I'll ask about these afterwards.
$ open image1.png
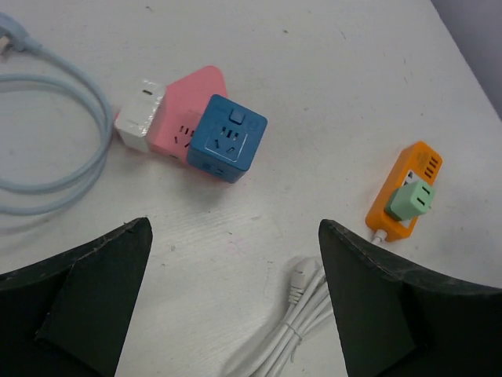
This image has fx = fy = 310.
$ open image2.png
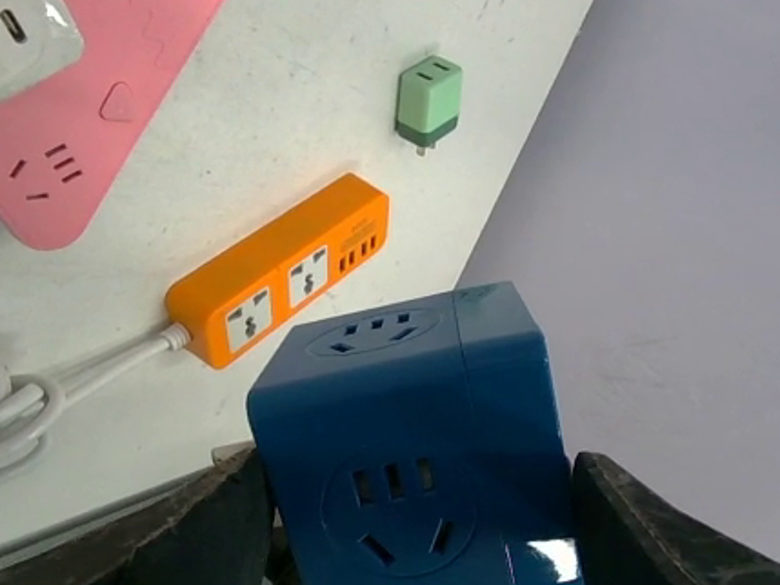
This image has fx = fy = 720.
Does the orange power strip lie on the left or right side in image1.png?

right

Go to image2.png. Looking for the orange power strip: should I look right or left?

left

